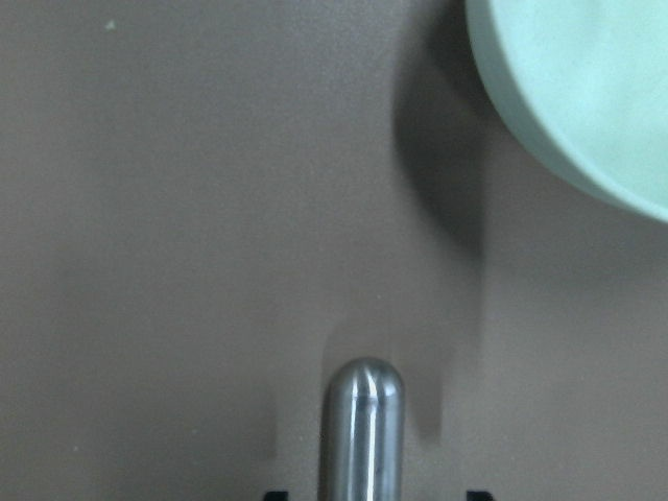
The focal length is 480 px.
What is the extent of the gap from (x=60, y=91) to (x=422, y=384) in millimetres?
157

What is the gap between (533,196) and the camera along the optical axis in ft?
0.56

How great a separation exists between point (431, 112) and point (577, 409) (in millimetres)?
123

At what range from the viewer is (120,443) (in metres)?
0.17

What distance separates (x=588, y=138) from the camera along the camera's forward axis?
163 mm

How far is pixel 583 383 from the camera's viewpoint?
180 mm

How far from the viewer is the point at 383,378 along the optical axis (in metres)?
0.16

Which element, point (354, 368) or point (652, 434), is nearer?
point (354, 368)

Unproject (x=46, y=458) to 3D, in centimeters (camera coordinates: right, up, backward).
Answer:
(-9.8, -7.2, -16.4)

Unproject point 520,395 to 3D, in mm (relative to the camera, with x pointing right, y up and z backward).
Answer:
(68, -54, -178)

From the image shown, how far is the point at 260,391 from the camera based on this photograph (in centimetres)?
16.9

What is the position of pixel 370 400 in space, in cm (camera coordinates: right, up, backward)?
(1.1, -4.8, -15.4)

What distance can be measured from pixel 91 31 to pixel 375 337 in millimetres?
137

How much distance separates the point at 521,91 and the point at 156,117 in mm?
112

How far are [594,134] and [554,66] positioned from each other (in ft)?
0.09

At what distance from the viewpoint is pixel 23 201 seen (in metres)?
0.16

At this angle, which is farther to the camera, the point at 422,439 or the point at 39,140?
the point at 422,439

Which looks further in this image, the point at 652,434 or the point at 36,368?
the point at 652,434

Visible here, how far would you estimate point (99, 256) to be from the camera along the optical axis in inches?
6.29

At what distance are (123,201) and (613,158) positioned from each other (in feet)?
0.53

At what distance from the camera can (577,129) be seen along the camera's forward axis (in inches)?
6.43
